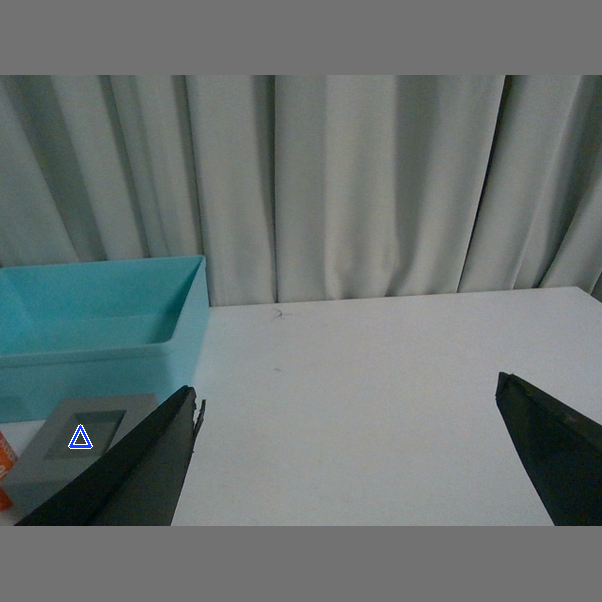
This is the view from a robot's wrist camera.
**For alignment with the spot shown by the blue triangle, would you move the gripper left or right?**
left

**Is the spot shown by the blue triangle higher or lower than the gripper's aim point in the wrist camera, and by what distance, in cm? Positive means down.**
20.3

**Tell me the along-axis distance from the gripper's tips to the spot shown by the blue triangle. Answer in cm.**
15.6

